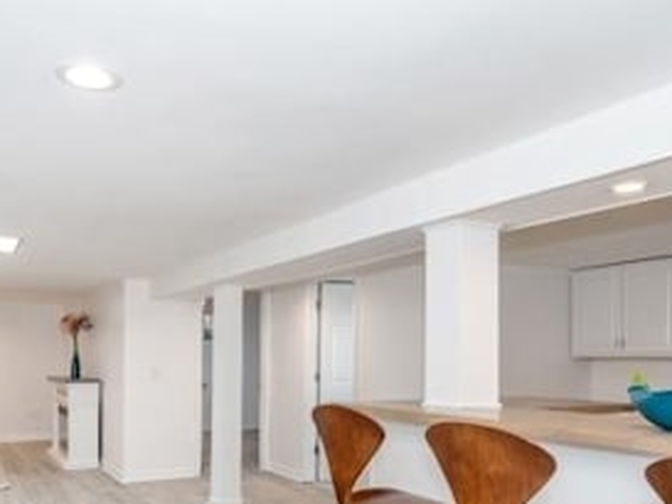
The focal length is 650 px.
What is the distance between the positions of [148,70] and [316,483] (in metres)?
5.31

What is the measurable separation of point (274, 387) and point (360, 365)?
1136 millimetres

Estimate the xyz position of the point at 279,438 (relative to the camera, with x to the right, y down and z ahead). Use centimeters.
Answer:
(-65, 211, 702)

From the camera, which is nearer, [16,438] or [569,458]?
[569,458]

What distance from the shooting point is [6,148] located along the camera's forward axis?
2507 mm

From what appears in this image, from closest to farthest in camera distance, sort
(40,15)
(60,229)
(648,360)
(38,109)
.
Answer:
1. (40,15)
2. (38,109)
3. (60,229)
4. (648,360)

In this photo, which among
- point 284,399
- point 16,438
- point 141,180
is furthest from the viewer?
point 16,438

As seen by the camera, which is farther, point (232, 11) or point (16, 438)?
point (16, 438)

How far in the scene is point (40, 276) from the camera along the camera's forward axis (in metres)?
6.35

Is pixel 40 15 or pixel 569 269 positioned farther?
pixel 569 269

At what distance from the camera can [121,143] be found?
2.51 meters

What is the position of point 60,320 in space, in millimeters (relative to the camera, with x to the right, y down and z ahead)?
(-4056, 1016, 9062)

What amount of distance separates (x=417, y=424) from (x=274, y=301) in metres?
4.72

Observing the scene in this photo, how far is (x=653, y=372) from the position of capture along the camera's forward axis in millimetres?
5815

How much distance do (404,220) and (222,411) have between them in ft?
10.2

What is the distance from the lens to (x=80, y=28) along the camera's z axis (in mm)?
1648

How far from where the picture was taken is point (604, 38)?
1.84 metres

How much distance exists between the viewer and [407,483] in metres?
2.96

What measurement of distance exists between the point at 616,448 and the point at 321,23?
55.7 inches

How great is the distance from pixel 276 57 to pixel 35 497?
505 cm

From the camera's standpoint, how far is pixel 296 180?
121 inches

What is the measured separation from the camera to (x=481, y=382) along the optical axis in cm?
286

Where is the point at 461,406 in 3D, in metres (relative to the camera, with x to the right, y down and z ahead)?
(0.52, 0.67, 2.77)
